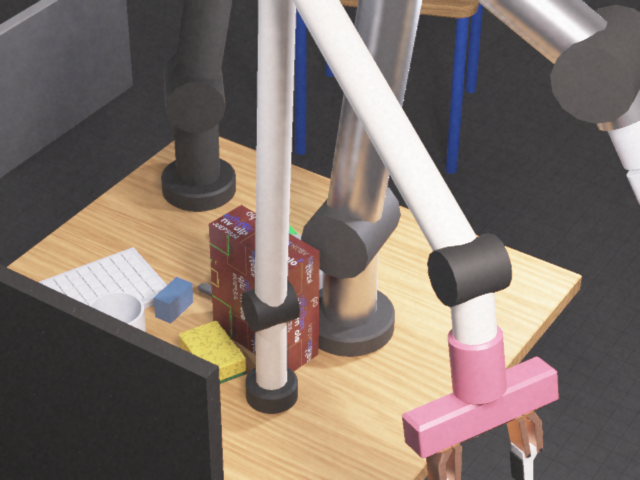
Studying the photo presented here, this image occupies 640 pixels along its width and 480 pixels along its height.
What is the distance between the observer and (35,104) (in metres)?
3.687

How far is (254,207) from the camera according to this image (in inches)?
96.70

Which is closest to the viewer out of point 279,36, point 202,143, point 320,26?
point 320,26

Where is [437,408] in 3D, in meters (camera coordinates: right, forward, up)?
(0.114, 1.467, -0.164)

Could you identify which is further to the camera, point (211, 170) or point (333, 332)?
point (211, 170)

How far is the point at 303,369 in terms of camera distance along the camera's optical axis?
2.149 m

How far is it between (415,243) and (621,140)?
0.620 metres

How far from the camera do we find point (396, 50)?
1.873 meters

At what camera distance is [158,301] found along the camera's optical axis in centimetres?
221.2

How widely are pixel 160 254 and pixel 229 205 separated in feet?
0.542

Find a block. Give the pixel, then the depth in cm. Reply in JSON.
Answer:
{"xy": [173, 300], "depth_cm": 220.9}

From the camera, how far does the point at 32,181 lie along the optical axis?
3665 mm

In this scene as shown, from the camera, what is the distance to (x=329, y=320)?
7.149 ft

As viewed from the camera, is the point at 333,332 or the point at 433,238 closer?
the point at 433,238

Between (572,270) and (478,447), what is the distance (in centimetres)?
61.5

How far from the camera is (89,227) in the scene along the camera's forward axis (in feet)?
7.906

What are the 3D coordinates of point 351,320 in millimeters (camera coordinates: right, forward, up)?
(45, 2162, -115)

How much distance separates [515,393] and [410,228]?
94.7cm
